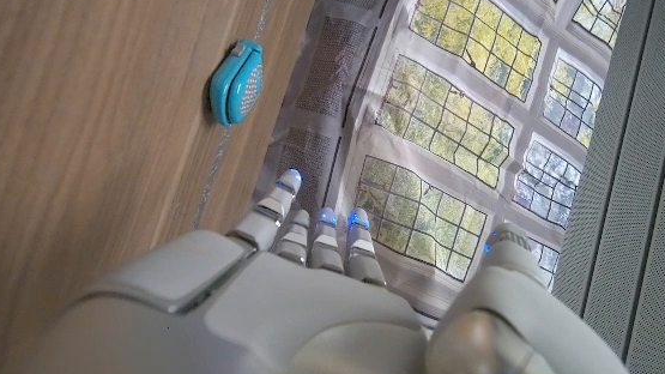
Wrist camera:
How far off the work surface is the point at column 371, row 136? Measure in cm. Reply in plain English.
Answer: It's 20.5 cm up.
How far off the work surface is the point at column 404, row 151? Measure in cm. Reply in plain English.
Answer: Its height is 28.2 cm.
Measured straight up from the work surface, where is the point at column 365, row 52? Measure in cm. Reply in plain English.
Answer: It's 14.1 cm up.
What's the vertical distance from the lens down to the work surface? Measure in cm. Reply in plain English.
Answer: The camera is at 12.6 cm.
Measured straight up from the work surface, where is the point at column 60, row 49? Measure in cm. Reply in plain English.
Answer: Its height is 0.0 cm.
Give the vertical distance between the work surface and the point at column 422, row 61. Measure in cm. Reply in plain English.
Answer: It's 26.8 cm up.
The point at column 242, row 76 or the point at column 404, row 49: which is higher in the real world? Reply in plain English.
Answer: The point at column 404, row 49 is higher.
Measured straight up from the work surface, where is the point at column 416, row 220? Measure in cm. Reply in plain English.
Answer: It's 34.6 cm up.
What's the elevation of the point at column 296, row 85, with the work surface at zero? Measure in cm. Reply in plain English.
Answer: It's 2.0 cm up.
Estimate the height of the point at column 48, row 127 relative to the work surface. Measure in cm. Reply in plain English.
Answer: It's 0.0 cm up.
